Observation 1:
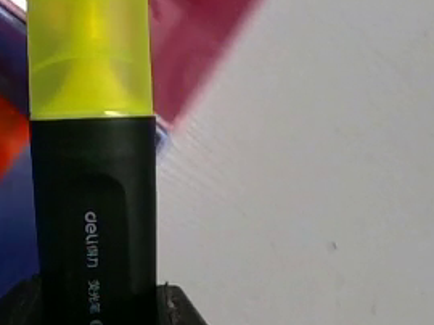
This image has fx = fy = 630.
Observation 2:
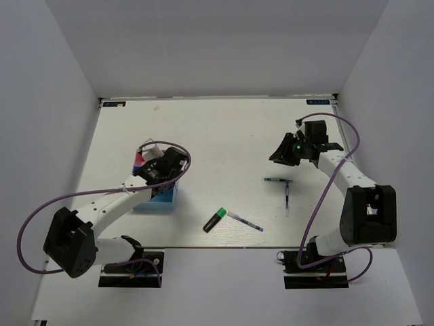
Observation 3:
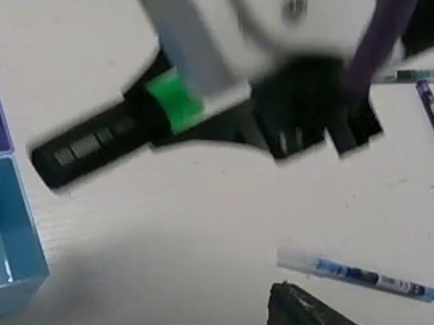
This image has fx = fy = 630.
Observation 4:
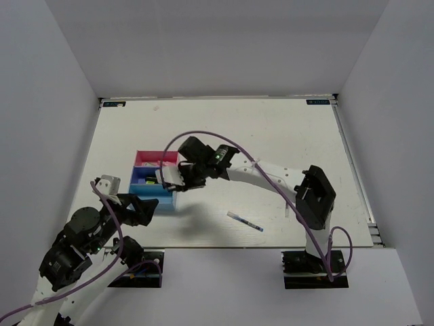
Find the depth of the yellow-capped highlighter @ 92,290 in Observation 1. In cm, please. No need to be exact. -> Measured from the camera, the yellow-capped highlighter @ 92,290 in Observation 1 is 13 cm away.
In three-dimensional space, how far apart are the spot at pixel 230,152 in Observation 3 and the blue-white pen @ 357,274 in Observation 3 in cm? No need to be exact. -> The segment joining the spot at pixel 230,152 in Observation 3 and the blue-white pen @ 357,274 in Observation 3 has a length of 14 cm.
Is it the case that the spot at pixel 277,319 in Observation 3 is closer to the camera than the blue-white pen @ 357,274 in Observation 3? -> yes
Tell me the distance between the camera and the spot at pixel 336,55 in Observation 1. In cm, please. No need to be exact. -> The distance from the camera to the spot at pixel 336,55 in Observation 1 is 30 cm.
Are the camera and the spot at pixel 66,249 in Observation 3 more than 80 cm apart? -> no
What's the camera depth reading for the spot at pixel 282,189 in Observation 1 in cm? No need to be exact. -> Measured from the camera, the spot at pixel 282,189 in Observation 1 is 29 cm away.
